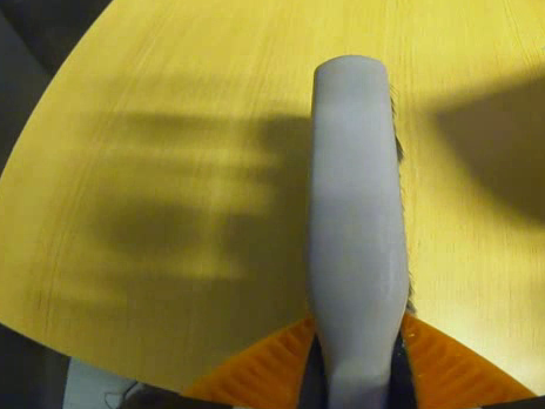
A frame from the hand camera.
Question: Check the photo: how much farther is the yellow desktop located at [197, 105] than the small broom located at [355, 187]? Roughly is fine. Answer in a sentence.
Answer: The extra depth of the yellow desktop located at [197, 105] over the small broom located at [355, 187] is 0.13 m.

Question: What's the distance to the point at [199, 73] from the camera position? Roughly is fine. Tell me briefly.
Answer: The depth of the point at [199, 73] is 0.26 m.

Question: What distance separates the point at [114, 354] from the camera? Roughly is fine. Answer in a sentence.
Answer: Seen from the camera, the point at [114, 354] lies at a depth of 0.20 m.

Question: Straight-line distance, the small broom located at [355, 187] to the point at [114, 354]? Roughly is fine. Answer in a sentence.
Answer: Going straight from the small broom located at [355, 187] to the point at [114, 354] covers 0.19 m.

